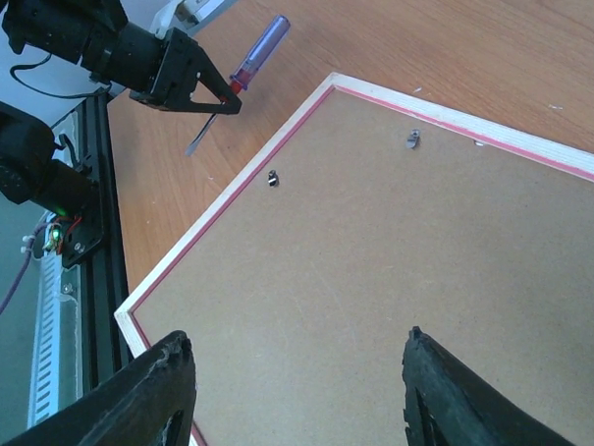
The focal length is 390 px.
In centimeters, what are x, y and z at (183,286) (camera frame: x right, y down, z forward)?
(-11.0, 6.1, 37.0)

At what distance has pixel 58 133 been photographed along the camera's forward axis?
2.292ft

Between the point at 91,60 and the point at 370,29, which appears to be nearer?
the point at 91,60

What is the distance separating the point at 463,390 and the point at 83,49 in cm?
37.4

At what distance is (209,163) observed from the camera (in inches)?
17.85

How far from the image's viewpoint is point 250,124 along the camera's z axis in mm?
454

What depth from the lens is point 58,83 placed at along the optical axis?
0.689 m

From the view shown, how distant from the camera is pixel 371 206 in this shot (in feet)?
1.058

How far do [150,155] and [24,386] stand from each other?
30.5 centimetres

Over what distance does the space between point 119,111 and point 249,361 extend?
20.32 inches

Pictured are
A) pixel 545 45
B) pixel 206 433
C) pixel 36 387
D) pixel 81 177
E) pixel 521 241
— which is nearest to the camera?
pixel 521 241

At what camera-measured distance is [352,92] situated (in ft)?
1.286

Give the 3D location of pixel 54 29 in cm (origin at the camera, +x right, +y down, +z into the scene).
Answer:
(-19.7, -15.6, 30.4)

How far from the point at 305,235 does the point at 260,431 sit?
156 millimetres

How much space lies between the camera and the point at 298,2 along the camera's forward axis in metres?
0.542

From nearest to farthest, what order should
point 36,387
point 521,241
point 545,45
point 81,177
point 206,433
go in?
1. point 521,241
2. point 206,433
3. point 545,45
4. point 36,387
5. point 81,177

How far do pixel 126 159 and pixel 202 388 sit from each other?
14.49 inches

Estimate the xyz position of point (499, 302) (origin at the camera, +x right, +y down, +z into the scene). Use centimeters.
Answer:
(12.9, 5.0, 24.4)

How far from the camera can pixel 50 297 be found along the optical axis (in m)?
0.464

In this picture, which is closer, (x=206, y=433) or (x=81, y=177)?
(x=206, y=433)

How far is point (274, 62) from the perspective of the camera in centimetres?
49.5

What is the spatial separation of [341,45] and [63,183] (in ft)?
1.242

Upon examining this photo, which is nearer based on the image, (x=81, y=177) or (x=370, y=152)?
(x=370, y=152)
